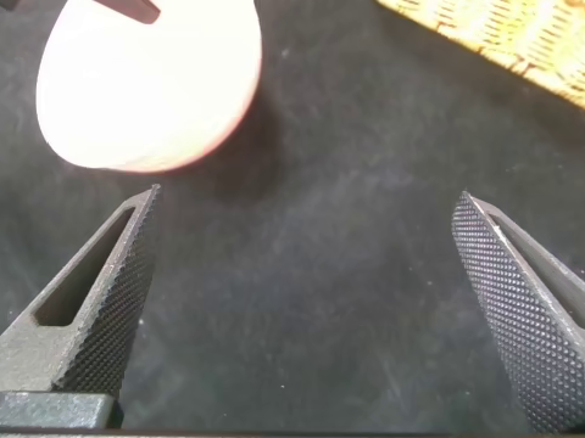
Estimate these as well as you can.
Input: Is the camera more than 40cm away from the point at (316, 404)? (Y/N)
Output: N
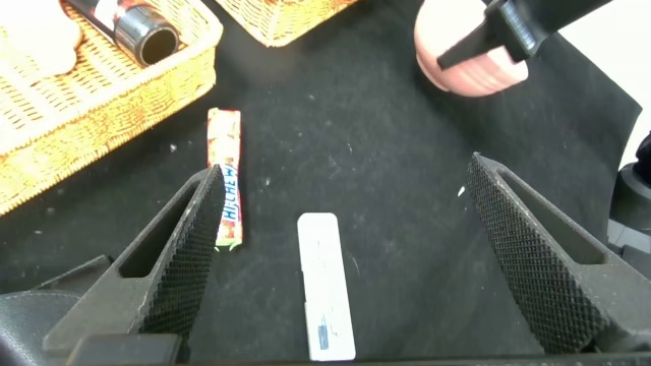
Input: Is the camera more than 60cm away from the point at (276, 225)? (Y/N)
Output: N
